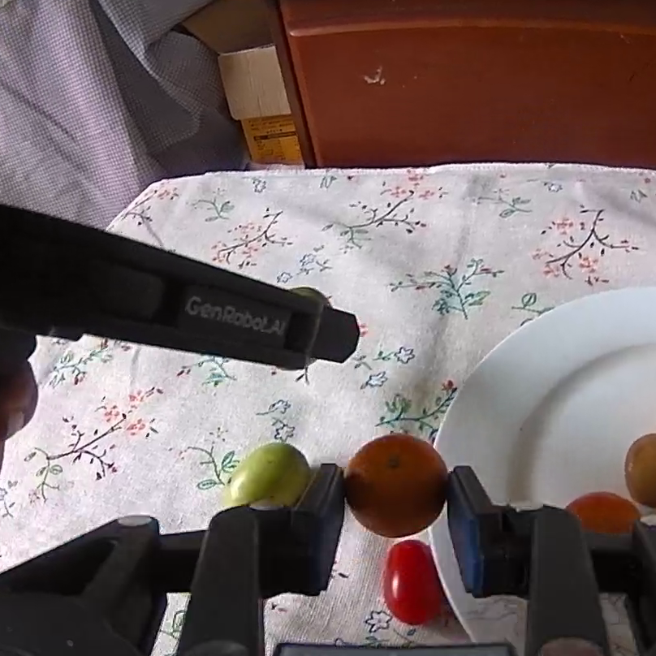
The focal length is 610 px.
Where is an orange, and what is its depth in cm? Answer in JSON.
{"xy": [395, 485], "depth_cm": 13.6}
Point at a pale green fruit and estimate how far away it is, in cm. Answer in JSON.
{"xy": [268, 473], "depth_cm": 21.9}
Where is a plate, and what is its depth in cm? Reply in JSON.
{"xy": [563, 392], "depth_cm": 24.5}
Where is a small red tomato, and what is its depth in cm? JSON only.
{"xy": [411, 581], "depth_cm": 18.8}
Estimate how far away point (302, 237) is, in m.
0.366
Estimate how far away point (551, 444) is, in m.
0.229
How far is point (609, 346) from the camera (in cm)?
25.5
